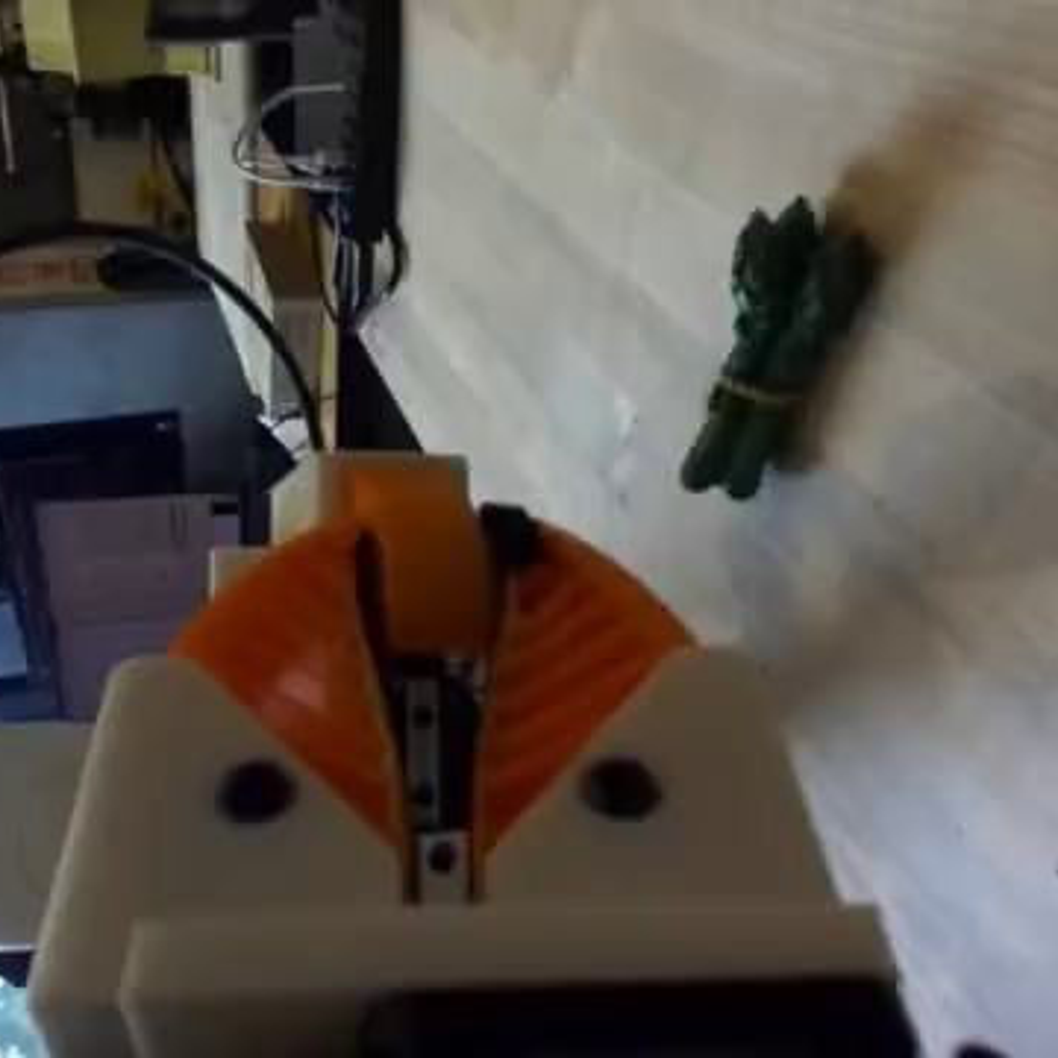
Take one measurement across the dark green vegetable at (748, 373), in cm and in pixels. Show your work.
True size ≈ 9.1 cm
Edge pixels: (691, 488), (823, 225)
Size in pixels = √((823 - 691)² + (488 - 225)²) = 294 px
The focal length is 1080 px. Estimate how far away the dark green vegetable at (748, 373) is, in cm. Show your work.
Depth = focal length · true size / size in pixels = 1080 · 9.1 / 294 = 33.4 cm
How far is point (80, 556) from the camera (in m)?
1.186
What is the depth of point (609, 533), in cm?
47.6
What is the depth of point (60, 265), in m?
3.007
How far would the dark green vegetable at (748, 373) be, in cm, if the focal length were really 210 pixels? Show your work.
Depth = focal length · true size / size in pixels = 210 · 9.1 / 294 = 6.5 cm
